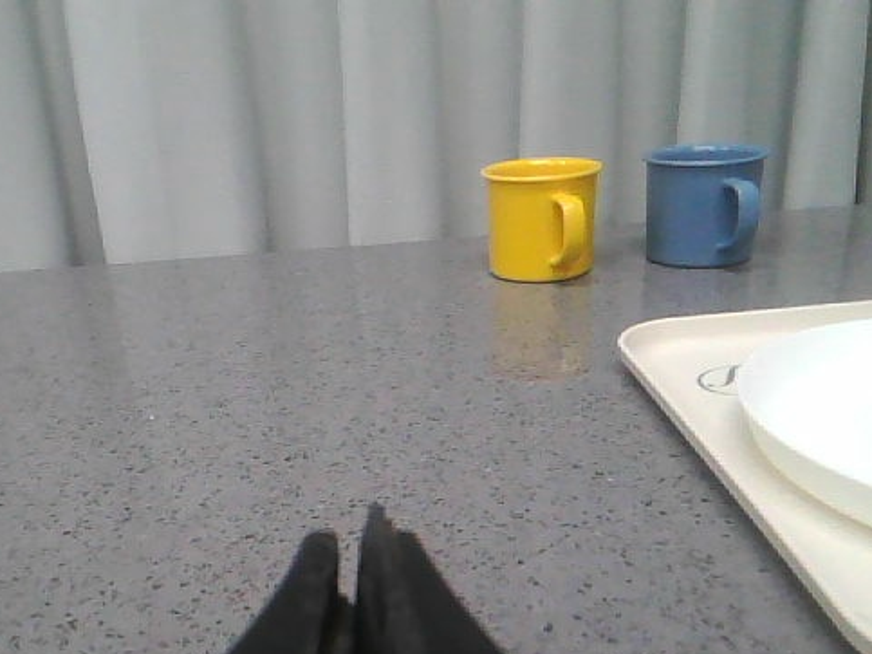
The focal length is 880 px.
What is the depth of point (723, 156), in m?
0.587
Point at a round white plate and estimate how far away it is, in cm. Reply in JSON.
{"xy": [851, 425], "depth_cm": 34.0}
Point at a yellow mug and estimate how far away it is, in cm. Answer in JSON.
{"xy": [544, 217], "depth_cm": 54.4}
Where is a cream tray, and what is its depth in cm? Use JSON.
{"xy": [688, 371], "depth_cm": 40.6}
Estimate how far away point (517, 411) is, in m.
0.385
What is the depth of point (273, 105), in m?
0.682
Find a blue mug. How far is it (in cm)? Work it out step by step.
Pixel: (705, 203)
Edge pixels: (647, 206), (760, 206)
Span in the image = 760 − 647 = 113 px
Physical span ≈ 7.1 cm
Depth = focal length × physical span / span in the image = 880 × 7.1 / 113 = 55.3 cm
